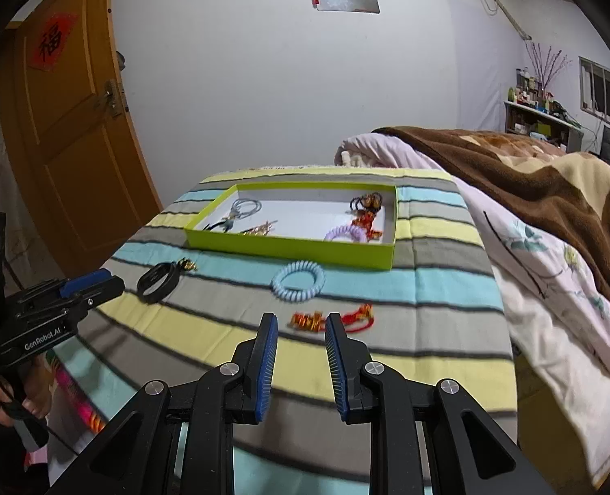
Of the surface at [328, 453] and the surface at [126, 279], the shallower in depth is the surface at [328, 453].
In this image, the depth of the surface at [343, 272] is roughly 26 cm.
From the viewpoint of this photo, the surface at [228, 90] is 111 cm away.
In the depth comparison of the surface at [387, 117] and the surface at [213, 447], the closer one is the surface at [213, 447].
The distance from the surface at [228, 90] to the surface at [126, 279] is 122 cm.
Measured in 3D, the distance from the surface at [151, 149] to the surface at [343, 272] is 144 cm.
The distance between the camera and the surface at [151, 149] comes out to 118 cm.
